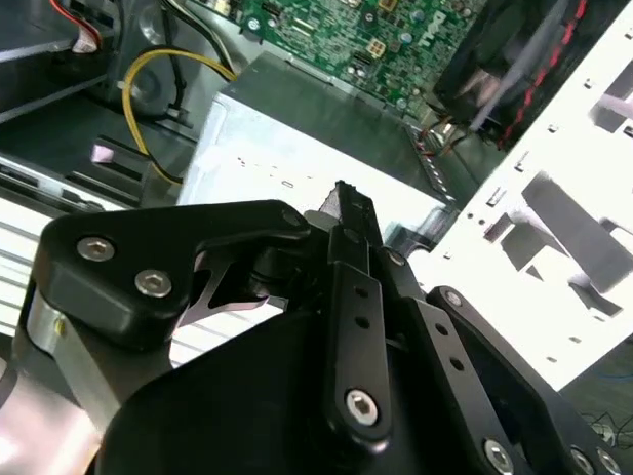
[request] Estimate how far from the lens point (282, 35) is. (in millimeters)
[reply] It's roughly 311 mm from the lens.
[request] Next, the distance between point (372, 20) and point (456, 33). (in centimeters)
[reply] About 6.4 cm apart.
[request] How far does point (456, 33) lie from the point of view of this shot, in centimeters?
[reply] 30.4 cm.
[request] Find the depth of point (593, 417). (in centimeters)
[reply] 186.1 cm from the camera.
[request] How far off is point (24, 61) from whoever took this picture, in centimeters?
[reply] The depth is 22.9 cm.
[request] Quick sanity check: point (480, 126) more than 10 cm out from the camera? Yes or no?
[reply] Yes.
